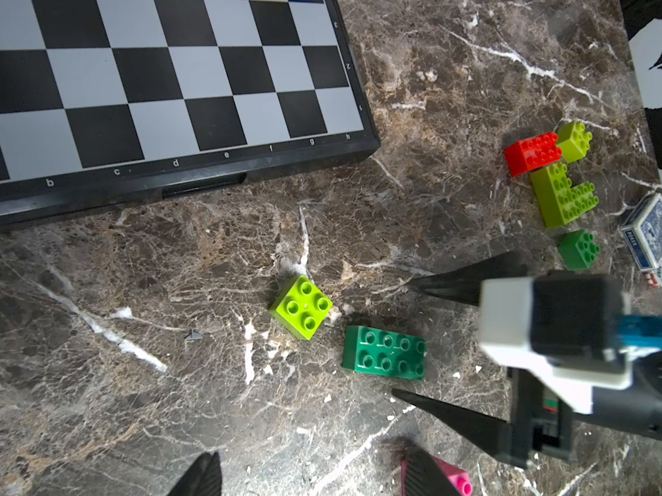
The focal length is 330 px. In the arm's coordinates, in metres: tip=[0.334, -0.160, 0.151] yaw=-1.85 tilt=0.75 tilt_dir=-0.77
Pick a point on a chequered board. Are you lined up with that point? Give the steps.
Chequered board: pixel (33, 89)
Going straight down, the gripper lands at: (225, 396)
Gap right in the image ~ -0.111 m
Gap up in the image ~ 0.154 m
Image right, in the arm's axes = (cos(yaw), sin(yaw)) = (cos(-1.85), sin(-1.85)) = (-0.276, -0.961)
Image up, in the arm's axes = (-sin(yaw), cos(yaw)) = (0.961, -0.276)
Move = gap right * image right + gap up * image up = -0.111 * (-0.276, -0.961) + 0.154 * (0.961, -0.276) = (0.179, 0.064) m
Target = tip + move = (0.334, -0.160) + (0.179, 0.064) = (0.513, -0.096) m
Distance to move = sqrt(0.179**2 + 0.064**2) = 0.190 m
Lined up (within 0.02 m)? 0.190 >= 0.02, so no
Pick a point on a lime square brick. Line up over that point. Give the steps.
Lime square brick: pixel (301, 307)
Going straight down, the gripper lands at: (225, 396)
Gap right in the image ~ 0.046 m
Gap up in the image ~ 0.056 m
Image right, in the arm's axes = (cos(yaw), sin(yaw)) = (cos(-1.85), sin(-1.85)) = (-0.276, -0.961)
Image up, in the arm's axes = (-sin(yaw), cos(yaw)) = (0.961, -0.276)
Move = gap right * image right + gap up * image up = 0.046 * (-0.276, -0.961) + 0.056 * (0.961, -0.276) = (0.041, -0.060) m
Target = tip + move = (0.334, -0.160) + (0.041, -0.060) = (0.375, -0.220) m
Distance to move = sqrt(0.041**2 + (-0.060)**2) = 0.073 m
Already lined up (within 0.02 m)? 0.073 >= 0.02, so no
